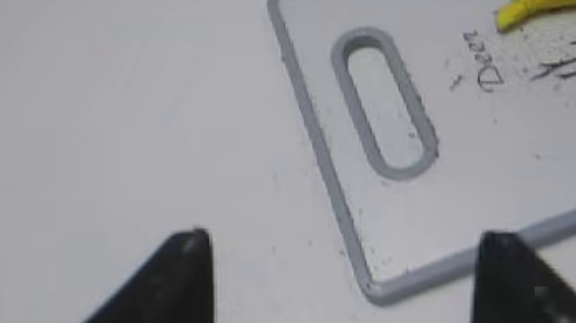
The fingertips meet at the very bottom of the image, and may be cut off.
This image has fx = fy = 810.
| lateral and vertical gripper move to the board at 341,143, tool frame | 0.6 cm to the right, 12.9 cm down |
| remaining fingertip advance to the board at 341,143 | 32.3 cm |
